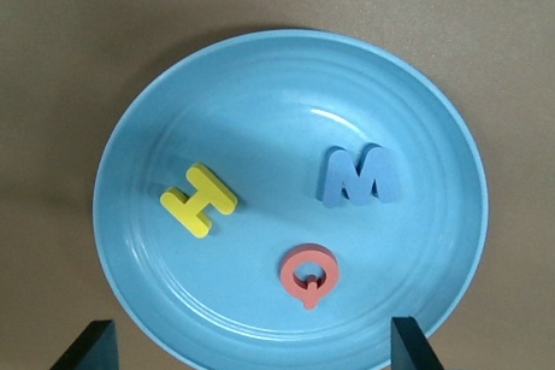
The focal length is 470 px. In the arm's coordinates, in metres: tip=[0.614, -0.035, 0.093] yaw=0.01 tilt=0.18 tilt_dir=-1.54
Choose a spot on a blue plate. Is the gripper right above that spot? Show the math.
Blue plate: at (257, 107)
Where the gripper would land: (263, 215)
Error right in the picture ≈ -0.001 m
Error up in the picture ≈ 0.059 m
Picture right, in the arm's axes = (cos(yaw), sin(yaw)) = (cos(0.01), sin(0.01)) = (1.000, 0.010)
Picture up, in the arm's axes = (-sin(yaw), cos(yaw)) = (-0.010, 1.000)
Move = error right × picture right + error up × picture up = -0.001 × (1.000, 0.010) + 0.059 × (-0.010, 1.000) = (-0.002, 0.059) m
Target = tip + move = (0.614, -0.035) + (-0.002, 0.059) = (0.612, 0.024) m
Length of the move = √((-0.002)² + 0.059²) = 0.059 m
Lined up (within 0.02 m)? 0.059 ≥ 0.02, so no
